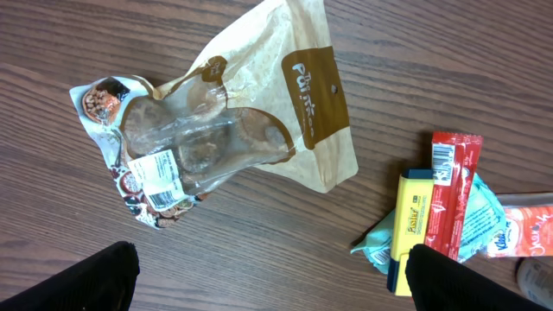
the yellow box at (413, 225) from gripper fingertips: 7 in.
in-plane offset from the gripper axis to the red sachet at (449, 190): Right 5 in and down 2 in.
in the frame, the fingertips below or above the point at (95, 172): Below.
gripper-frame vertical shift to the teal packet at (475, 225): Down 3 in.
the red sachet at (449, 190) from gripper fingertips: 7 in.
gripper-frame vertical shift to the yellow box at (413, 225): Down 3 in.
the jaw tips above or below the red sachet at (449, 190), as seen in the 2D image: Below.
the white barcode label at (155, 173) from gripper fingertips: 6 in.
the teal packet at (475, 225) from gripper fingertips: 8 in.
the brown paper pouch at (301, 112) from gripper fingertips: 5 in.
